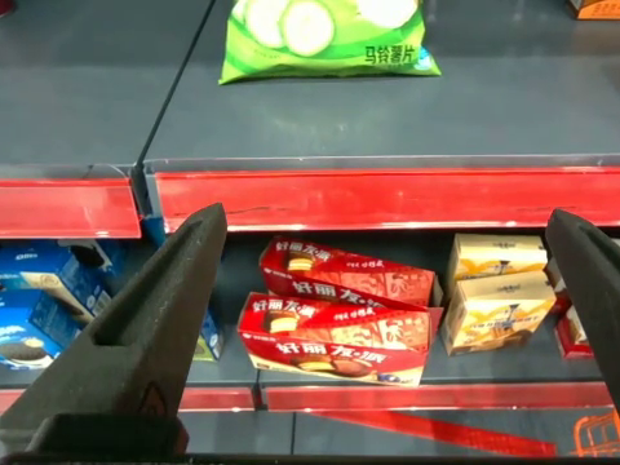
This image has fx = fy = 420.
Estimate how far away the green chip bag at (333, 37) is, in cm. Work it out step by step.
Actual size ≈ 14.8 cm
Endpoints: (226, 42), (423, 33)
Size in the image = √((423 - 226)² + (42 - 33)²) = 197 px
Distance = focal length × actual size / size in the image = 420 × 14.8 / 197 = 31.6 cm
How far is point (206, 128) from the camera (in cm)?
29.8
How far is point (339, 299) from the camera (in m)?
0.560
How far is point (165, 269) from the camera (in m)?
0.092
